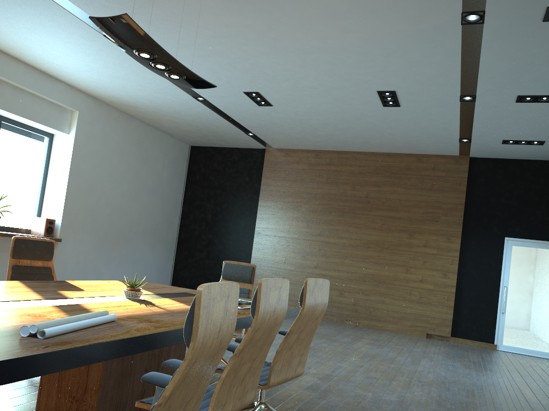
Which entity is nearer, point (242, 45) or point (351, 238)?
point (242, 45)

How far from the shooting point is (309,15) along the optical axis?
485 cm

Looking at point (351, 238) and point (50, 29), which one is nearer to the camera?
point (50, 29)

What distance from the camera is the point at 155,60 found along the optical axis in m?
3.42

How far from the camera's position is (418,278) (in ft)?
31.4

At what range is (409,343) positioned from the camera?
27.7 feet

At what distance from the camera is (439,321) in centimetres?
936

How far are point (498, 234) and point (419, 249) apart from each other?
1506mm

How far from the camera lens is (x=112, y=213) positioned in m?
9.58

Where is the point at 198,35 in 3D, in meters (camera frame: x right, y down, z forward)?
(-0.90, -2.28, 5.62)

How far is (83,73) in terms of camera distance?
295 inches

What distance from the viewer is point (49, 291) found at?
10.6 ft

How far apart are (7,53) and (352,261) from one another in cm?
721

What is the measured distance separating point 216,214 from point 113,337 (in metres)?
9.50

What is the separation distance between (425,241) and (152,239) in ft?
19.7

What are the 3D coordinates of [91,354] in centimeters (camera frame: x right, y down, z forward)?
(-72, 50, 188)

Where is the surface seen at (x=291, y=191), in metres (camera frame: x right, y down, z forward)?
(0.38, -0.82, 10.76)

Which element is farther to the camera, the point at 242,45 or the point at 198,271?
the point at 198,271

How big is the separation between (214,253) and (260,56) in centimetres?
621

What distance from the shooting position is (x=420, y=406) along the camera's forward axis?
177 inches

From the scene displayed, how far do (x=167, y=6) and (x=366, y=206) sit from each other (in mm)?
6246

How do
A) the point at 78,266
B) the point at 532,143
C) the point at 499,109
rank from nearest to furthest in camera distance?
the point at 499,109 < the point at 532,143 < the point at 78,266

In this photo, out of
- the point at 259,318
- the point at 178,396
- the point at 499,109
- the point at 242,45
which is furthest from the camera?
the point at 499,109
